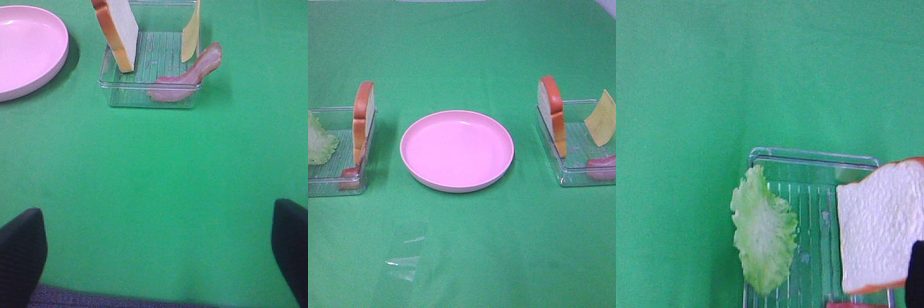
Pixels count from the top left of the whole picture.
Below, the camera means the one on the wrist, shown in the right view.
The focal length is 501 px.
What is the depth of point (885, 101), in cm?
54.7
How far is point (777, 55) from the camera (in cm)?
54.4
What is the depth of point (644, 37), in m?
0.520
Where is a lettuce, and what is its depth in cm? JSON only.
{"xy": [765, 233], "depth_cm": 42.5}
